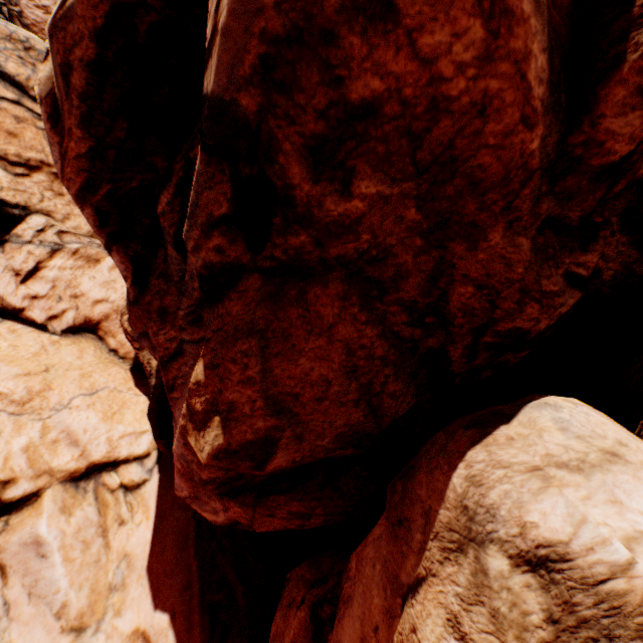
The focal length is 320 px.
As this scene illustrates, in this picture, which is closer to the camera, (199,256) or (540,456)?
(540,456)

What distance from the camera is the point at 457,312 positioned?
377cm

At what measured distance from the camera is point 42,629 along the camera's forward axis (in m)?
7.36

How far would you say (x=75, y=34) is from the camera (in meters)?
3.81

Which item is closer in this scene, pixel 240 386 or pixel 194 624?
pixel 240 386

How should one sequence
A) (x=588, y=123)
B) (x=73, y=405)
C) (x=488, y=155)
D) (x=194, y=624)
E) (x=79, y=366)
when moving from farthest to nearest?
1. (x=79, y=366)
2. (x=73, y=405)
3. (x=194, y=624)
4. (x=588, y=123)
5. (x=488, y=155)

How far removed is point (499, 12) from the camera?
2.07 m

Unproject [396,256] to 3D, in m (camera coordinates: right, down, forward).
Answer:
(0.80, -0.69, 3.43)

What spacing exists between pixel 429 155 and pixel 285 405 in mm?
2857

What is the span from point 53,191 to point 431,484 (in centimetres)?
2178

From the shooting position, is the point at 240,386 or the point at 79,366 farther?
the point at 79,366

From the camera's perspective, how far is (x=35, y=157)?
1644 centimetres

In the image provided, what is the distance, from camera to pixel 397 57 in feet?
7.14

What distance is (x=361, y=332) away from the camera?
12.2 feet

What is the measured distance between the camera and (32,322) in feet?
45.3

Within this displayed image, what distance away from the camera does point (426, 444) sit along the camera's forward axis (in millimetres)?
3275

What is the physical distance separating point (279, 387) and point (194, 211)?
6.62ft

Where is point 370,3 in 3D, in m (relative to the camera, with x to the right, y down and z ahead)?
(0.31, -2.01, 2.03)

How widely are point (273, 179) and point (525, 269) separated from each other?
9.98 ft

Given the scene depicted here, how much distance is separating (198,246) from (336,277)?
145 centimetres

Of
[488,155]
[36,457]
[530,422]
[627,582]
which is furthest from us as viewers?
[36,457]

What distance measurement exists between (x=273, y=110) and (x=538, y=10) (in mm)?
1967

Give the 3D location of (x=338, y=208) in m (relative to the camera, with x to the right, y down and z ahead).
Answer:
(0.14, -0.99, 2.81)
